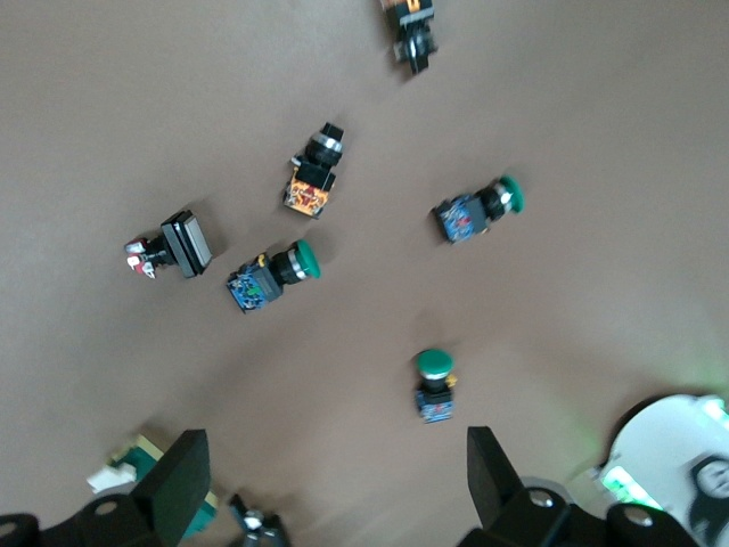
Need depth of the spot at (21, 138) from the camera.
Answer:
33.3 cm.
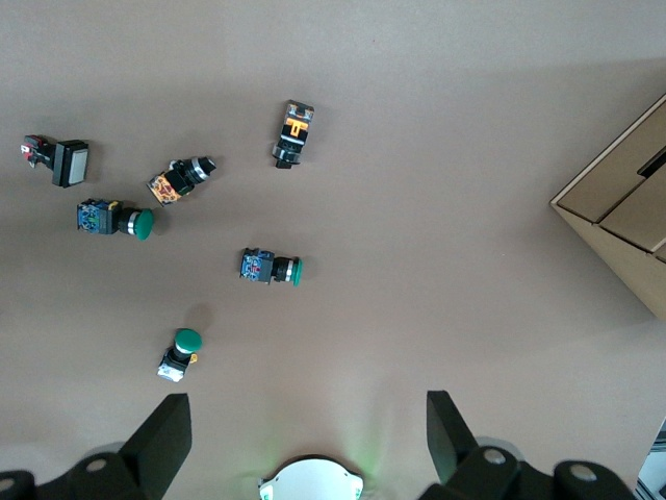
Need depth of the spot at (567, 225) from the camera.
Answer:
56.7 cm.
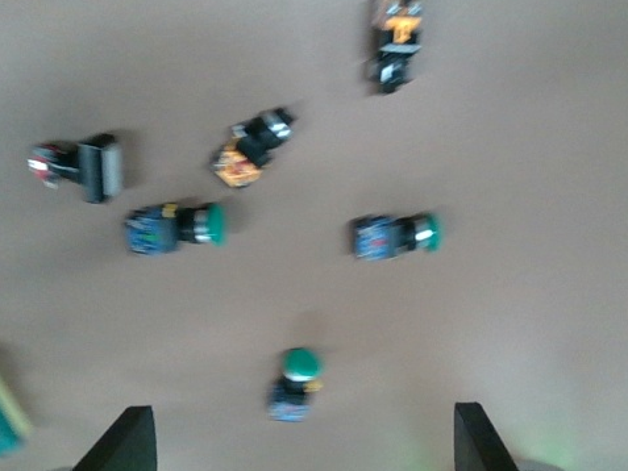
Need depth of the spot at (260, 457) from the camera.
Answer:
60.7 cm.
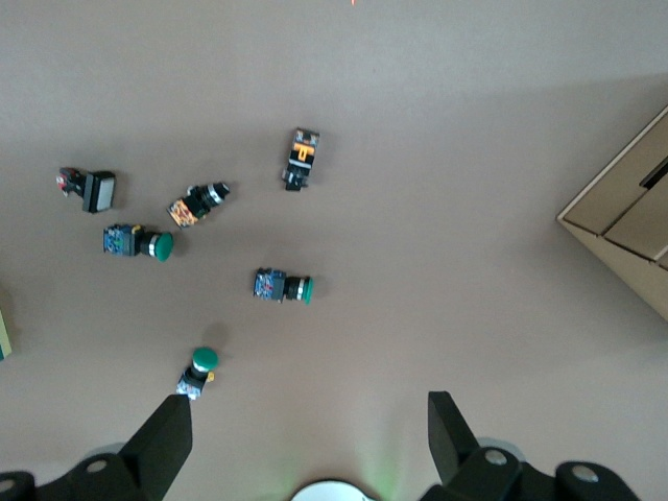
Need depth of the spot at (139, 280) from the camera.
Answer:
56.5 cm.
